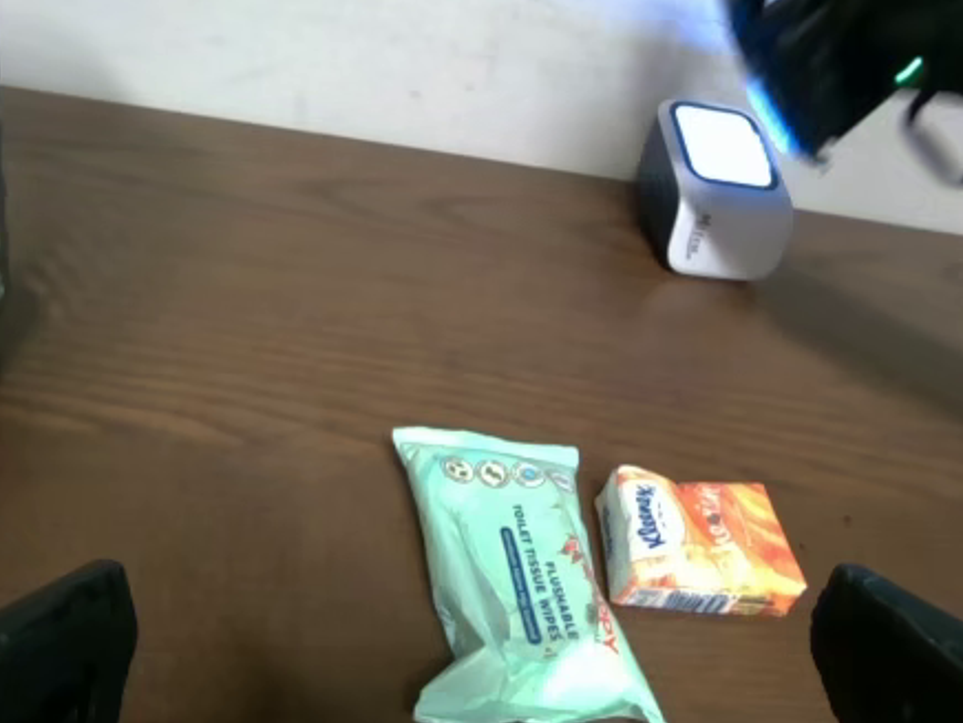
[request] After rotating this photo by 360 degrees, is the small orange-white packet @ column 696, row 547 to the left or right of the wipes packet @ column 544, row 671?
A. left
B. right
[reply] B. right
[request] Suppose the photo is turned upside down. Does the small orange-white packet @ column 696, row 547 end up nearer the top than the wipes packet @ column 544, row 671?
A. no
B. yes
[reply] A. no
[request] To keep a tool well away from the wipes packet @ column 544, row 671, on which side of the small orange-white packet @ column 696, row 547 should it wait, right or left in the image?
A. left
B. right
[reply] B. right
